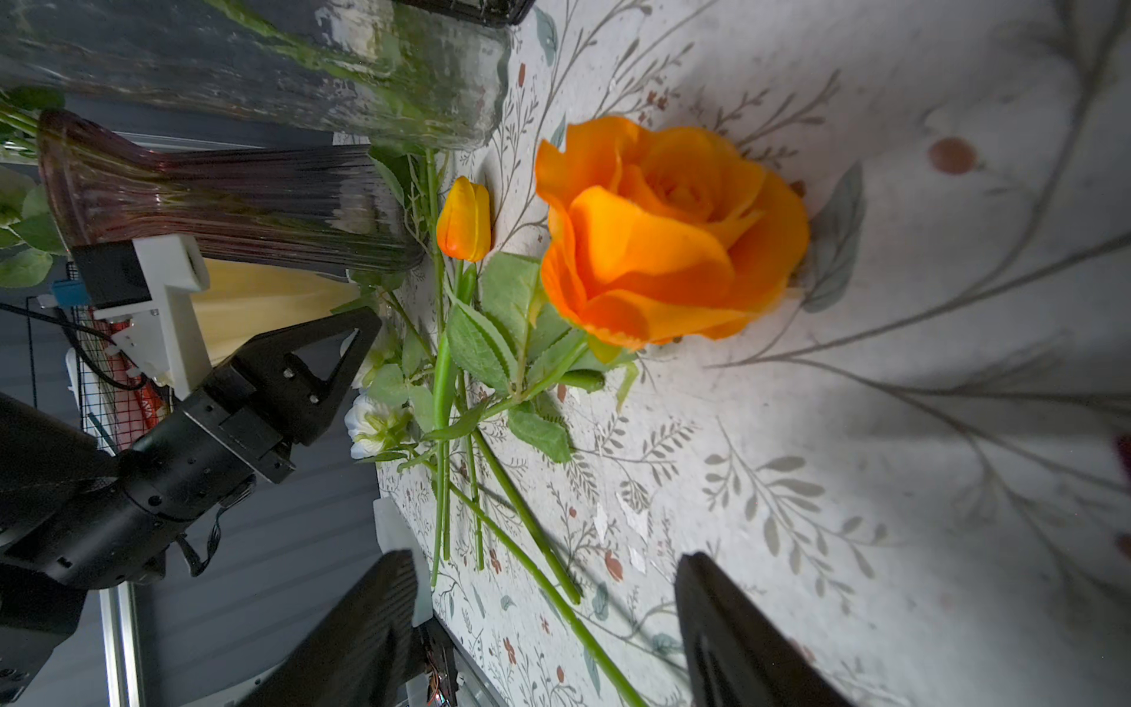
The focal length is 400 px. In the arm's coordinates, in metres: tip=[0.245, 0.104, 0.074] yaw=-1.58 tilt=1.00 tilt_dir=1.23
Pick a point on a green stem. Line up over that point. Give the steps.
Green stem: at (563, 607)
Spot straight below the gripper: (723, 485)
Error right in the image: about -0.081 m
Error up in the image: about -0.103 m
Image right, in the arm's axes = (cos(yaw), sin(yaw)) = (cos(-1.58), sin(-1.58)) = (-0.009, -1.000)
Image up, in the arm's axes = (-sin(yaw), cos(yaw)) = (1.000, -0.009)
Move = error right * image right + error up * image up = -0.081 * (-0.009, -1.000) + (-0.103) * (1.000, -0.009) = (-0.102, 0.082) m
Target = tip + move = (0.245, 0.104) + (-0.102, 0.082) = (0.143, 0.186) m
Length of the move = sqrt((-0.102)^2 + 0.082^2) = 0.131 m
Already lined up (within 0.02 m)? 0.131 >= 0.02, so no
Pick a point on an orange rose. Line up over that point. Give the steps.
Orange rose: at (677, 227)
Spot straight below the gripper: (723, 485)
Error right in the image: about 0.011 m (as if seen from straight overhead; perspective puts the point's pixel left of the landing spot)
Error up in the image: about 0.075 m
Image right, in the arm's axes = (cos(yaw), sin(yaw)) = (cos(-1.58), sin(-1.58)) = (-0.009, -1.000)
Image up, in the arm's axes = (-sin(yaw), cos(yaw)) = (1.000, -0.009)
Move = error right * image right + error up * image up = 0.011 * (-0.009, -1.000) + 0.075 * (1.000, -0.009) = (0.075, -0.012) m
Target = tip + move = (0.245, 0.104) + (0.075, -0.012) = (0.320, 0.092) m
Length of the move = sqrt(0.075^2 + (-0.012)^2) = 0.076 m
Already lined up (within 0.02 m)? 0.076 >= 0.02, so no
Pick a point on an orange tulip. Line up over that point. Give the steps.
Orange tulip: at (465, 217)
Spot straight below the gripper: (723, 485)
Error right in the image: about -0.162 m
Error up in the image: about 0.094 m
Image right, in the arm's axes = (cos(yaw), sin(yaw)) = (cos(-1.58), sin(-1.58)) = (-0.009, -1.000)
Image up, in the arm's axes = (-sin(yaw), cos(yaw)) = (1.000, -0.009)
Move = error right * image right + error up * image up = -0.162 * (-0.009, -1.000) + 0.094 * (1.000, -0.009) = (0.095, 0.161) m
Target = tip + move = (0.245, 0.104) + (0.095, 0.161) = (0.340, 0.265) m
Length of the move = sqrt(0.095^2 + 0.161^2) = 0.187 m
Already lined up (within 0.02 m)? 0.187 >= 0.02, so no
